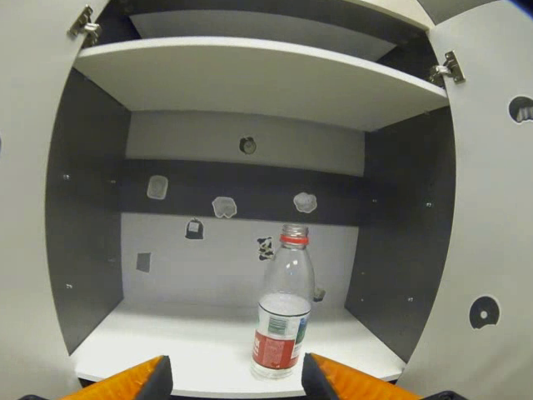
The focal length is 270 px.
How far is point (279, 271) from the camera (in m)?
0.268
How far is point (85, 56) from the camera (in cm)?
22.0
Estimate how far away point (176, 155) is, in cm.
48.7
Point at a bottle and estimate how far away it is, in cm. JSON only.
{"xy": [287, 293], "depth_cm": 26.2}
